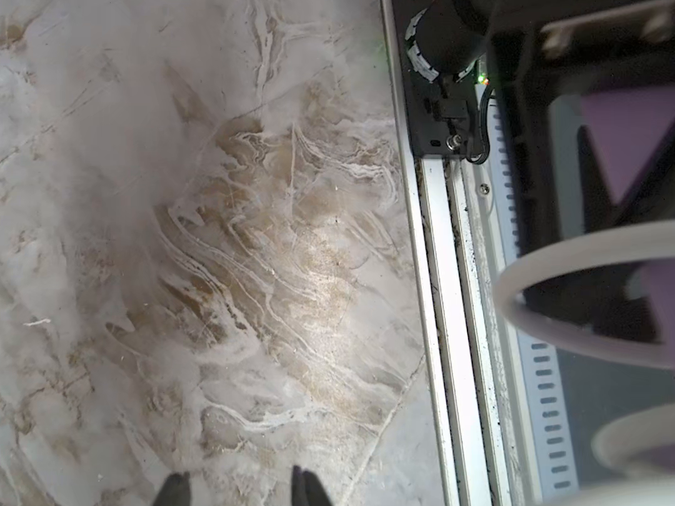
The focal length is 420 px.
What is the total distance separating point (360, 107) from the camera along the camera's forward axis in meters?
0.40

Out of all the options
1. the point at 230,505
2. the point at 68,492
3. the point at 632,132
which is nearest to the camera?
the point at 632,132

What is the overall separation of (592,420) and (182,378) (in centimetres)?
37.3

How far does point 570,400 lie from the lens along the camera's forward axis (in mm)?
438

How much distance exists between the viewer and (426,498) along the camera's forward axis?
36.3cm

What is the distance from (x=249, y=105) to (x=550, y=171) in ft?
0.91

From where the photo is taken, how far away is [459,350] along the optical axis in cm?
40.1

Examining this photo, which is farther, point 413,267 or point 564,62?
point 413,267

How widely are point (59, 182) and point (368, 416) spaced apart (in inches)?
11.76

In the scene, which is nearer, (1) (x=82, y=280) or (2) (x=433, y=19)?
(1) (x=82, y=280)

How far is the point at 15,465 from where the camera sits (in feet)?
0.79

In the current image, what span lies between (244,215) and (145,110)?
11.5cm

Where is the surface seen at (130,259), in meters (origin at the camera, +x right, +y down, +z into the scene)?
(-0.158, 0.005, 0.295)

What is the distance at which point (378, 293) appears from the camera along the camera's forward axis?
37.8 cm

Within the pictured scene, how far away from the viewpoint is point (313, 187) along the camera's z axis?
37.0 centimetres

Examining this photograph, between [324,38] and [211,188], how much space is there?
0.18m

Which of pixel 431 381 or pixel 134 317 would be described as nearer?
pixel 134 317

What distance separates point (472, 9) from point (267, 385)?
0.32 metres

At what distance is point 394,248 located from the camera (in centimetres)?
39.2

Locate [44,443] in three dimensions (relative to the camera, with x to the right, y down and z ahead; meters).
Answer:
(-0.199, 0.122, 0.250)

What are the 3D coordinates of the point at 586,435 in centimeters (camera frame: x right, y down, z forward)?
(21.5, 15.4, 43.8)

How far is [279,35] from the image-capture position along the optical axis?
15.08 inches

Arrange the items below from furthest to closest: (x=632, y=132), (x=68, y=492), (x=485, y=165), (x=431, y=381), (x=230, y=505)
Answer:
(x=485, y=165) → (x=431, y=381) → (x=230, y=505) → (x=68, y=492) → (x=632, y=132)
